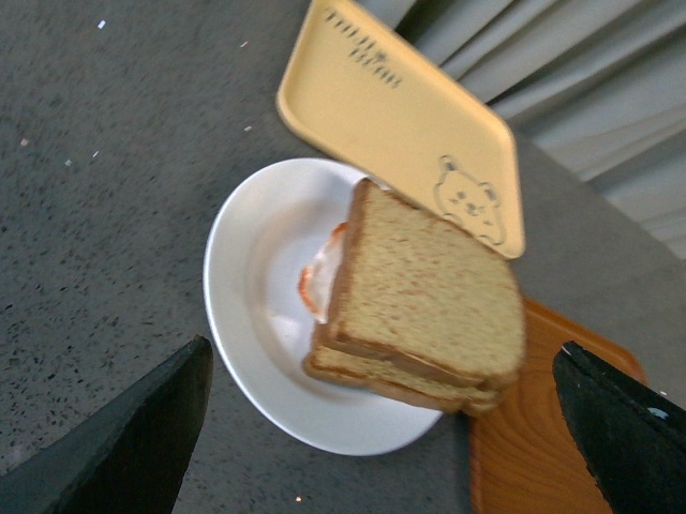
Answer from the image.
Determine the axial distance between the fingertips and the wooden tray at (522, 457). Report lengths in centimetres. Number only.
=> 14
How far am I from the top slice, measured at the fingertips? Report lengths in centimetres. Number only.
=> 17
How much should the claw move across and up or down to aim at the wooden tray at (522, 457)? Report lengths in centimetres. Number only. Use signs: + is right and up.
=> (14, -24)
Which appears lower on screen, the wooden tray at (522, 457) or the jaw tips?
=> the wooden tray at (522, 457)
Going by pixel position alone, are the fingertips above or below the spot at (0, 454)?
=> above
